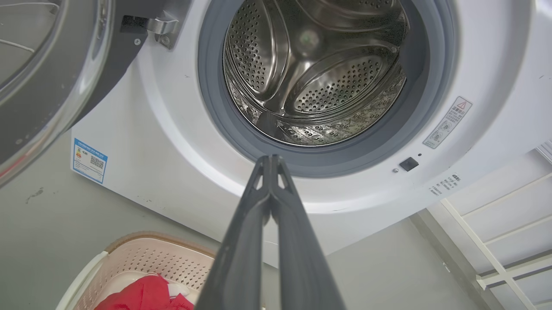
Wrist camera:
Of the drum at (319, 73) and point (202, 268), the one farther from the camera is the drum at (319, 73).
